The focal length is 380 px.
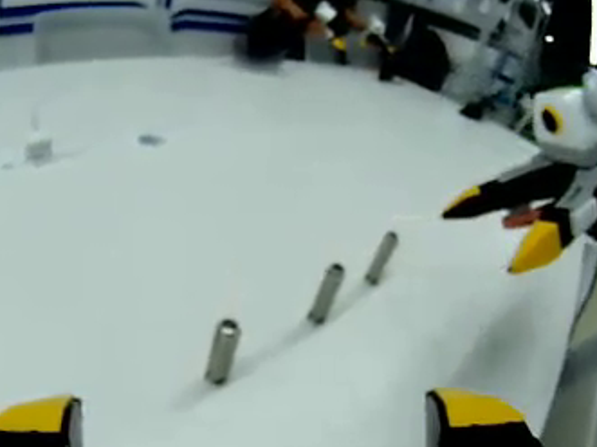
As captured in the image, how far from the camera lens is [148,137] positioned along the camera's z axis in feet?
1.719

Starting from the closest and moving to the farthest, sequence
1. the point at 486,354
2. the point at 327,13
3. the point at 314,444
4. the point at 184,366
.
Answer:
the point at 314,444 → the point at 184,366 → the point at 486,354 → the point at 327,13

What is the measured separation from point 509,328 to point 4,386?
1.526 ft

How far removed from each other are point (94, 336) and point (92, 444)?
0.086 meters

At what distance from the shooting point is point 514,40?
263.2 cm

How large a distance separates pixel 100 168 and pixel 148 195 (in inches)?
3.42

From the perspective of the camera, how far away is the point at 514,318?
388mm

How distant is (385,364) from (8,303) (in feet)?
1.000

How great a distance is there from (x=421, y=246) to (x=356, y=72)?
1.300 metres

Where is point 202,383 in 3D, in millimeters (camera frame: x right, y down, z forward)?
(-62, 108, 237)

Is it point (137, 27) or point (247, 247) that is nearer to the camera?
point (247, 247)

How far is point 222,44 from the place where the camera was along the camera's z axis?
7.917 ft

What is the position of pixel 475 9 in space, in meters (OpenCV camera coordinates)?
(1.274, -1.453, 2.157)

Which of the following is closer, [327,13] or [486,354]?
[486,354]

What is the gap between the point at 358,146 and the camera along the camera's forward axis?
0.708 meters

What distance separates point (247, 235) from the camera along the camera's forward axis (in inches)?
15.33

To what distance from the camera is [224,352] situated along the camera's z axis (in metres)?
0.219

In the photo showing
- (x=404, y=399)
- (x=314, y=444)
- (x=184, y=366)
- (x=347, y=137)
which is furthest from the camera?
(x=347, y=137)

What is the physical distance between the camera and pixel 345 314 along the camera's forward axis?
1.082 ft

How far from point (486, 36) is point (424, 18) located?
70.8 cm

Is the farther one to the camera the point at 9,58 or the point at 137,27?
the point at 9,58

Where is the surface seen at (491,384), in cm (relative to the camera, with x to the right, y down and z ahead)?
(18.0, 14.4, 29.6)

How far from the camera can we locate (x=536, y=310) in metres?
0.411
